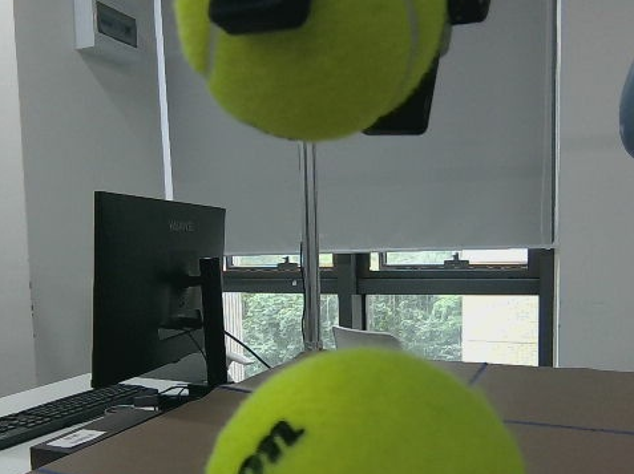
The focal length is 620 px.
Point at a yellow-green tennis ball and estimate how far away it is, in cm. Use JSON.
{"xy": [317, 81], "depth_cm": 15.7}
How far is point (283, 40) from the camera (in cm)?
15.4
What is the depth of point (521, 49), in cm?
231.5
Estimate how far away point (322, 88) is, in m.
0.159
